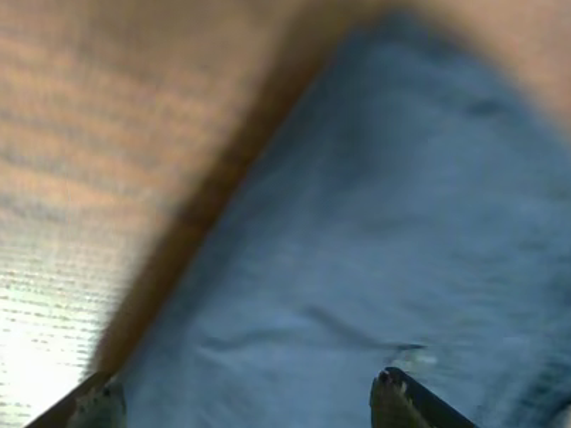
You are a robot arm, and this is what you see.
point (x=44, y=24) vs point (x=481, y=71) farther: Point (x=481, y=71).
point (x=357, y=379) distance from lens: 23.9 centimetres.
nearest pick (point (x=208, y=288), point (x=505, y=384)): Point (x=208, y=288).
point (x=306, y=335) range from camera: 21.9 centimetres.
